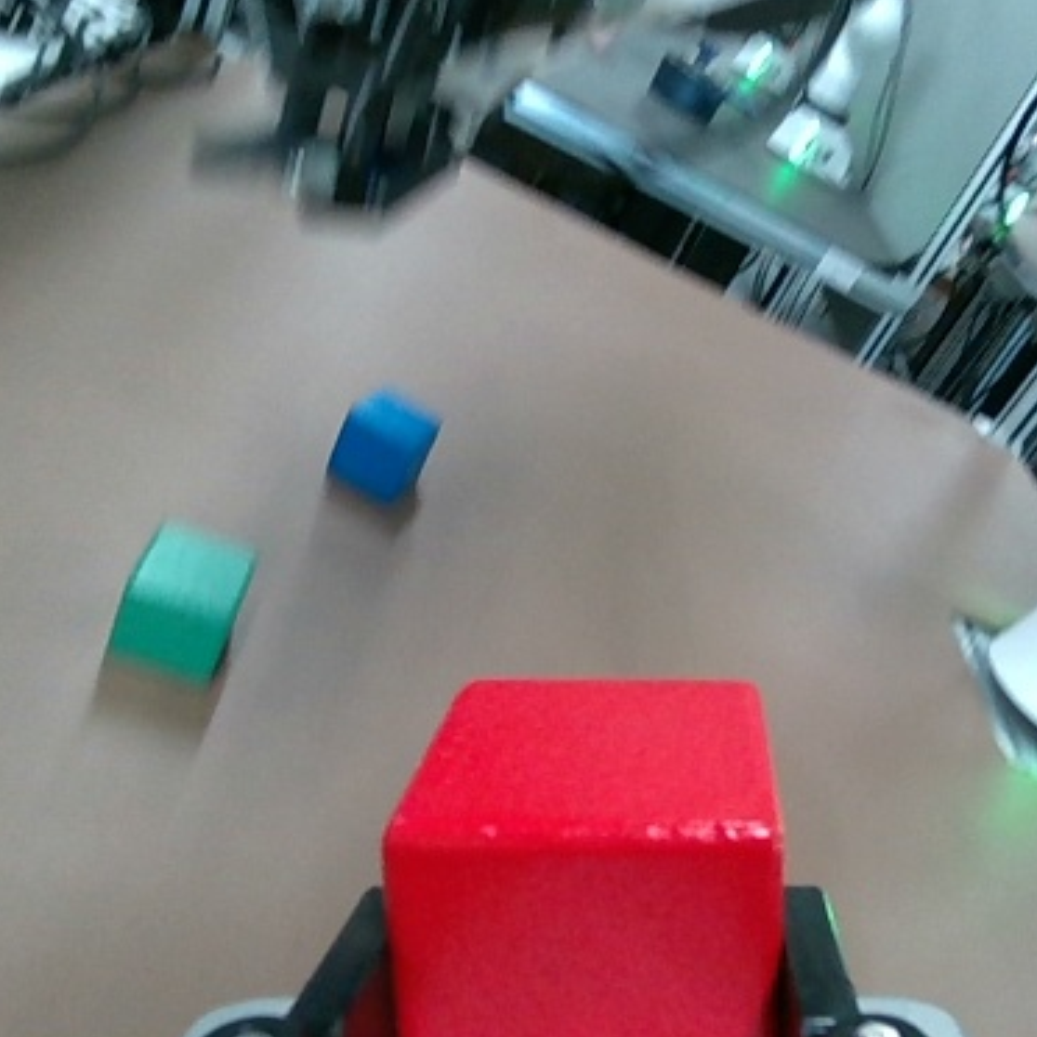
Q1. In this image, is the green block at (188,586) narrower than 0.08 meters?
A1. yes

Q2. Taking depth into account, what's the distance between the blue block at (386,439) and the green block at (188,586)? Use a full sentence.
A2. The Euclidean distance from the blue block at (386,439) to the green block at (188,586) measures 0.225 meters.

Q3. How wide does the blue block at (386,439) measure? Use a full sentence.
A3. For the blue block at (386,439), the width is 0.059 meters.

